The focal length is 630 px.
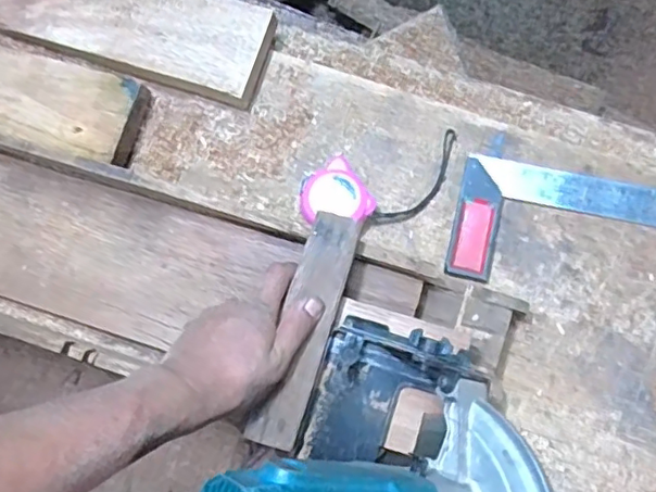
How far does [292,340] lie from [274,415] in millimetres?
61

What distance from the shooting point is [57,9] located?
0.702m

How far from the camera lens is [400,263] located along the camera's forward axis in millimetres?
536

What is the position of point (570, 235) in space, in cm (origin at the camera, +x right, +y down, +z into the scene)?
(23.7, -1.1, 60.8)

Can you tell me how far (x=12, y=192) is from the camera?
0.603 meters

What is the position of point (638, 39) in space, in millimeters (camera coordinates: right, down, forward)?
(762, -507, 1527)

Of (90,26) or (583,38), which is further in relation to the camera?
(583,38)

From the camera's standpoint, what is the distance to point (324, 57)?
2.270 feet

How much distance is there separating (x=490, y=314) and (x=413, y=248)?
10.6 cm

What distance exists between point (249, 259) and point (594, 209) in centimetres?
33.8

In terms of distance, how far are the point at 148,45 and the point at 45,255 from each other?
0.250 metres

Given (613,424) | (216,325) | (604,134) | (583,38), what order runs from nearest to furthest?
(216,325) → (613,424) → (604,134) → (583,38)

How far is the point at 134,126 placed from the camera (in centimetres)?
68.0

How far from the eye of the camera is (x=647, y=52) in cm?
153.2

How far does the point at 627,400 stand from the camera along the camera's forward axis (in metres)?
0.571

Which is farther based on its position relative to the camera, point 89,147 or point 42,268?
point 89,147

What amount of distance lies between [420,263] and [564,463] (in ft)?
0.752

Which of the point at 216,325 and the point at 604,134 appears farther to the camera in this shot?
the point at 604,134

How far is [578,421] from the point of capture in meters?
0.573

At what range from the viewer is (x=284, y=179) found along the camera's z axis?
657mm

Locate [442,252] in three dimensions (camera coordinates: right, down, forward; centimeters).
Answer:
(11.4, 0.6, 62.0)

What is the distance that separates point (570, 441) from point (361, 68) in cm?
43.0

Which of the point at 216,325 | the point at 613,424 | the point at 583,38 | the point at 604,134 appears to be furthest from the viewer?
the point at 583,38
